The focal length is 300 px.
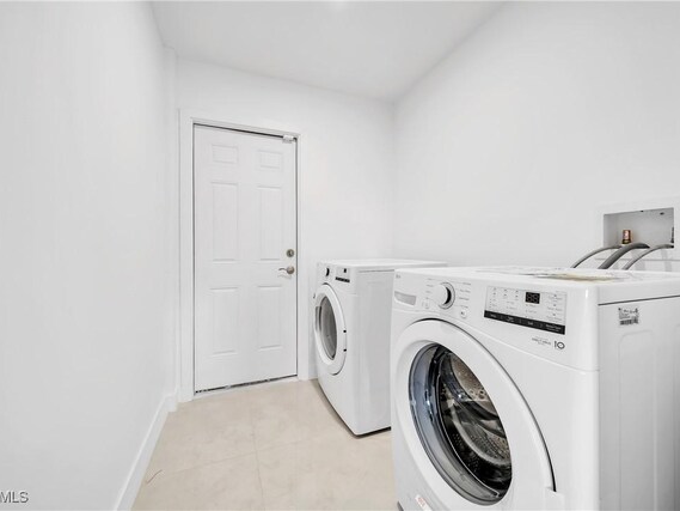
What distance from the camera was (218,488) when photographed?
1.29 m

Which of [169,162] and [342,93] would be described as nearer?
[169,162]

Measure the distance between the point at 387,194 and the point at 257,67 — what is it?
1.45 m

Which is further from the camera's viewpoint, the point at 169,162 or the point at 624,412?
the point at 169,162

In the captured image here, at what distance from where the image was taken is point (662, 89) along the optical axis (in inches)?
45.5

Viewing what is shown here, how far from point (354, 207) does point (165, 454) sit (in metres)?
2.09

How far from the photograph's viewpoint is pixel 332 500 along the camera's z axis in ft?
4.14

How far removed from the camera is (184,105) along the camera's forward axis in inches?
81.4

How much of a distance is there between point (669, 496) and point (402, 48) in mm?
2387

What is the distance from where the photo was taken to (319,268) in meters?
2.18

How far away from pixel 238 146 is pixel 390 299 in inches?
63.6

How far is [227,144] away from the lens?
223 centimetres

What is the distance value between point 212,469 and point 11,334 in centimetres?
118

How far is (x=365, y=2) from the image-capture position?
166 cm

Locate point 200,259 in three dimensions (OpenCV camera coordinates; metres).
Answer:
(-1.03, 0.03, 2.15)

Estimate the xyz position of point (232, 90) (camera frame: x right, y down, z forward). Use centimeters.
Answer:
(-81, -123, 221)

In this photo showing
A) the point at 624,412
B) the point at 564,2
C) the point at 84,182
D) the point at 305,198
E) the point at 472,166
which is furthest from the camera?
the point at 305,198

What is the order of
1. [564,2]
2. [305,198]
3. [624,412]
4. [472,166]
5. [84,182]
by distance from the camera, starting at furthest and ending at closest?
[305,198]
[472,166]
[564,2]
[84,182]
[624,412]

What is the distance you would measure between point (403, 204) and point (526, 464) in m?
2.17

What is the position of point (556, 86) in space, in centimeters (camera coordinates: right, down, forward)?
(104, -81, 149)

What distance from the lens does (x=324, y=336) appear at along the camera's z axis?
213 cm

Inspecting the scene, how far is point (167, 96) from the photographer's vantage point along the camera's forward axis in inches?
77.5
